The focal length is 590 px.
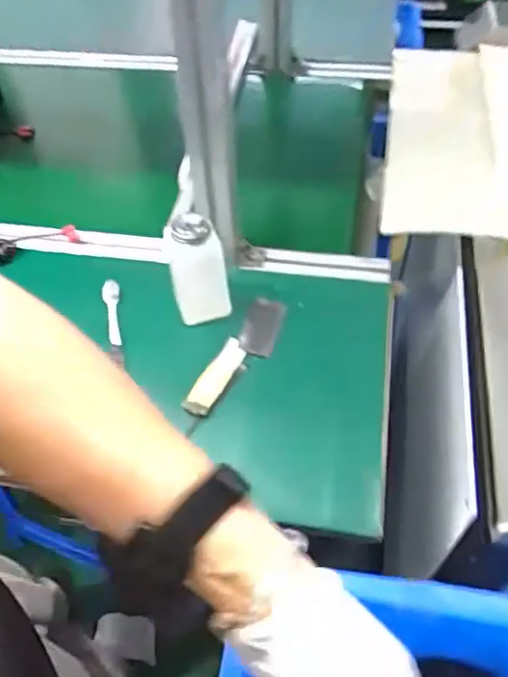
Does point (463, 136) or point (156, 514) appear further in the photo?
point (463, 136)

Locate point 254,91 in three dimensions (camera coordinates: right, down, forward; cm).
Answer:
(0.1, -47.1, 114.2)

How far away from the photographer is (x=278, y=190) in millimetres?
1320

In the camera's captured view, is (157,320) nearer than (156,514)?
No

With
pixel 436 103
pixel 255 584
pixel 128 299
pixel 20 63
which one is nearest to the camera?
pixel 255 584

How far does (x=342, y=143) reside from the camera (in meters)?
1.12

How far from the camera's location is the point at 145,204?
85.1 centimetres

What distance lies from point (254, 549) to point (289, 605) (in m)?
0.03

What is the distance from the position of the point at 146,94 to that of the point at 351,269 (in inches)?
22.19

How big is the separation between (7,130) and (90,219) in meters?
0.26

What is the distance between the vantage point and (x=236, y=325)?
2.103ft

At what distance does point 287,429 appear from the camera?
23.20 inches

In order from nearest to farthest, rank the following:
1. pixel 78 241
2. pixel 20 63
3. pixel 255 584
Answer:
pixel 255 584 < pixel 78 241 < pixel 20 63

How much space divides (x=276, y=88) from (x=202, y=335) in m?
0.64

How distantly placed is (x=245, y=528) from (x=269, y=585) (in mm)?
28

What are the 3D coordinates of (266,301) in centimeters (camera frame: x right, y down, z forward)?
(1.4, -4.0, 65.5)

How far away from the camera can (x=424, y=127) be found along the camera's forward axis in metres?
0.86

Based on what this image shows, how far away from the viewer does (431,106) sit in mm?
829

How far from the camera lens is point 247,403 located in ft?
1.95

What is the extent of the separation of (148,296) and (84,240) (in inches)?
5.67

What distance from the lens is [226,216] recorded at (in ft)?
4.80

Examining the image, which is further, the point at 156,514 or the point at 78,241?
the point at 78,241

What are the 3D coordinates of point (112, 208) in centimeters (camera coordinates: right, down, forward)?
(-20.8, -19.1, 86.9)
